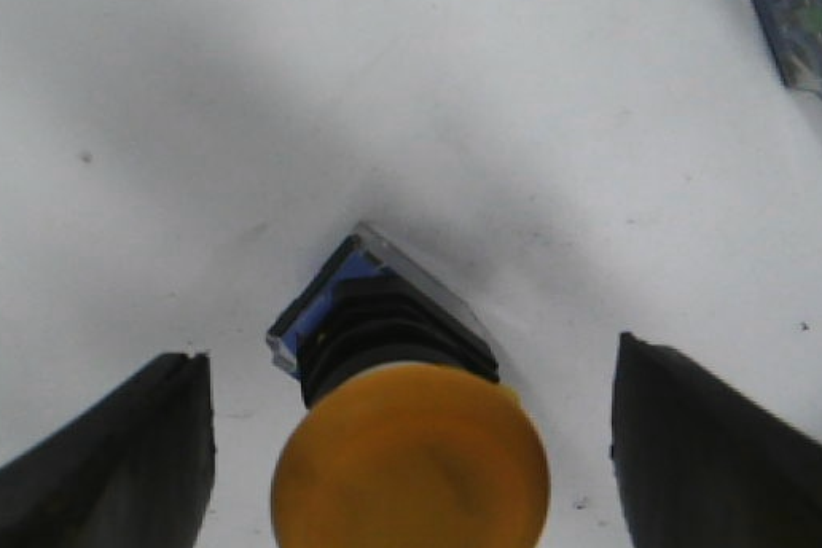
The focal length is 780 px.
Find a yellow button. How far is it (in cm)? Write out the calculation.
Pixel: (411, 488)
Opposite edges: (273, 493), (548, 493)
Apparent size = 548 - 273 = 275 px
Real size ≈ 3.8 cm
Depth = focal length * real size / apparent size = 780 * 3.8 / 275 = 10.8 cm
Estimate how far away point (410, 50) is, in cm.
16.5
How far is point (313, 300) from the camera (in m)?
0.153
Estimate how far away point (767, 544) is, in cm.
8.2
